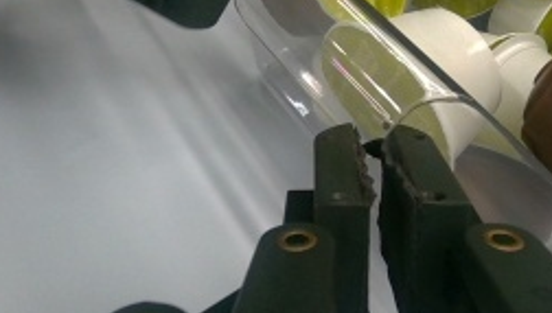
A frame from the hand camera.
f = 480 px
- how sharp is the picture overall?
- it's a bit soft and low-res, with the far left looking blurry.
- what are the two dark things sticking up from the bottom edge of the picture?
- the gripper's fingers
- For this image, determine the depth of the white capsule located at x=456, y=60. In centimeters, please. No need to be exact.
- 12 centimetres.
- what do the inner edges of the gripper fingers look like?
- rough and jagged
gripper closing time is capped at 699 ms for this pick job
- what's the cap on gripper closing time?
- 699 ms
